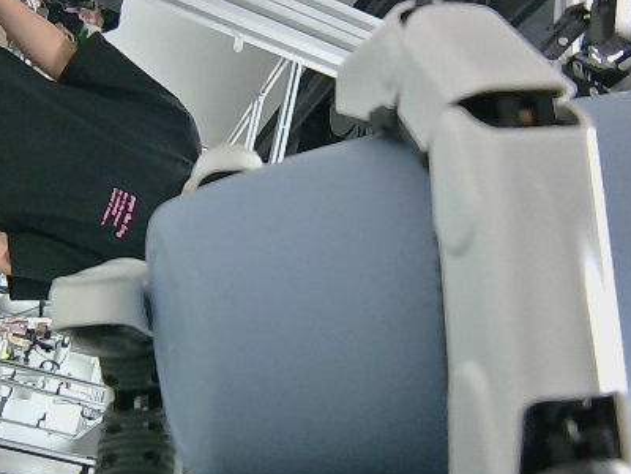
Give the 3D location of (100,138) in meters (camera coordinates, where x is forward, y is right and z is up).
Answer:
(1.402, -0.416, 0.190)

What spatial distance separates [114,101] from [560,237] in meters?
1.50

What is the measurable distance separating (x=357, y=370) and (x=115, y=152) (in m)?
1.38

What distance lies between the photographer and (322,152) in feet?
0.38

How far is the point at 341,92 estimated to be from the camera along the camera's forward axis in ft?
0.41

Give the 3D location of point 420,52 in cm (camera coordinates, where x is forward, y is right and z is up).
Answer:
(9.8, 1.4, 2.4)

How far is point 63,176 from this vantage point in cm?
135.6

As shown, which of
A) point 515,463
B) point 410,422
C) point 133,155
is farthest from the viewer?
point 133,155

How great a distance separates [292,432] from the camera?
10.0cm

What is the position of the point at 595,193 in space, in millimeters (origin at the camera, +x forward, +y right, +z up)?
(79, 30, 5)

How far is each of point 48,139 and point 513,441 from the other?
140.1 centimetres

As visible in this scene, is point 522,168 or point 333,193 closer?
point 522,168

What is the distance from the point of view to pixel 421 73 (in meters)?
0.10

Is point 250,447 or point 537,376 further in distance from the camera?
point 250,447

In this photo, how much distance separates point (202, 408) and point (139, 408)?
0.05m

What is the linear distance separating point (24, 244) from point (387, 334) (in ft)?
4.35

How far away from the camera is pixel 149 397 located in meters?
0.15

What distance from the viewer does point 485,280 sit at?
7.7cm

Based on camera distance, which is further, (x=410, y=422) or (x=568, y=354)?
(x=410, y=422)

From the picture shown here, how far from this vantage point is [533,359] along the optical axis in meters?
0.07

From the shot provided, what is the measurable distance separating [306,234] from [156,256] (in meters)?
0.03

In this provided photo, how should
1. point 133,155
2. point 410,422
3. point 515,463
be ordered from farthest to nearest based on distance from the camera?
point 133,155 > point 410,422 > point 515,463

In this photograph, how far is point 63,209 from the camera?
4.402 ft
